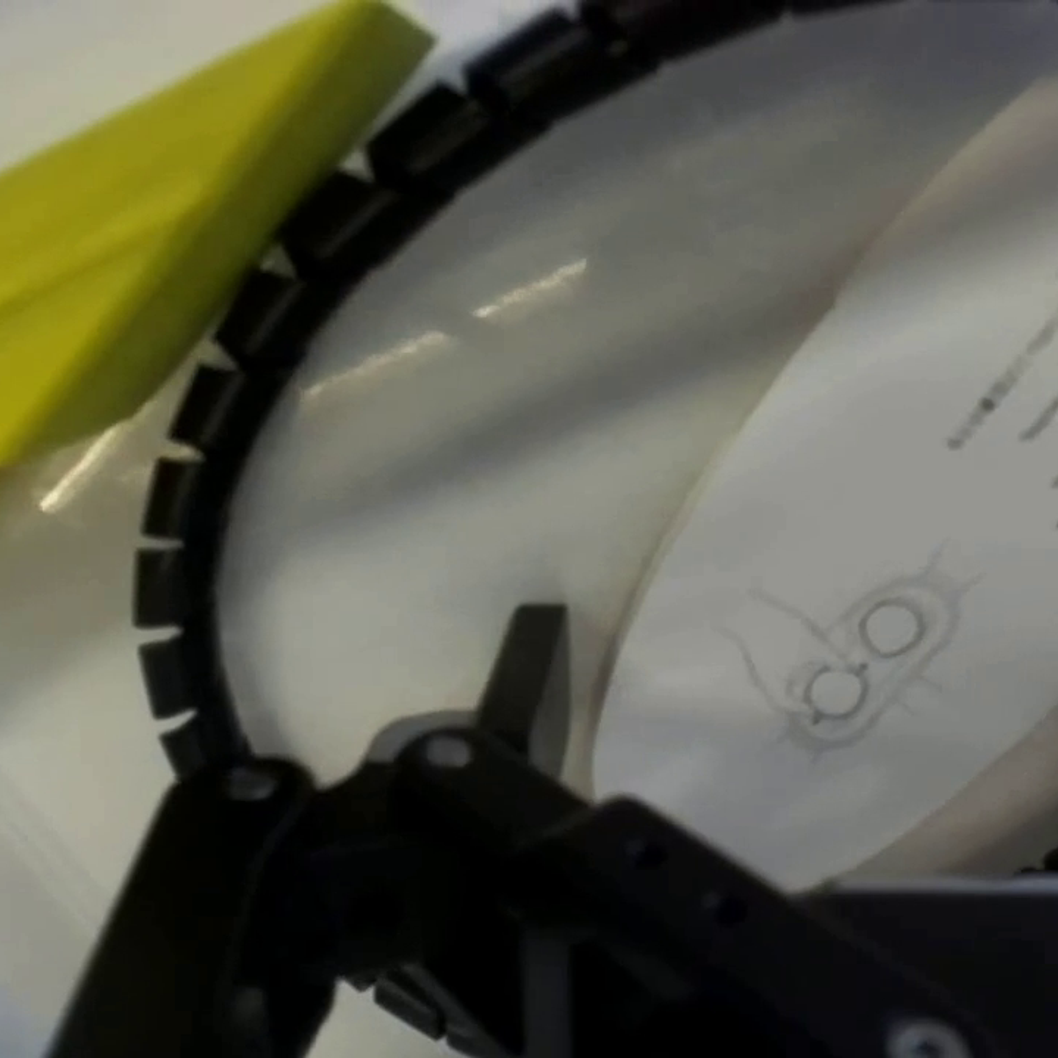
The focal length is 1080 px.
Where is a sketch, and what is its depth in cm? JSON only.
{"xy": [851, 670], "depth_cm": 15.3}
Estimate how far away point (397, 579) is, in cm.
15.0
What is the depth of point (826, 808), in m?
0.163
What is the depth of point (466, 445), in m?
0.143
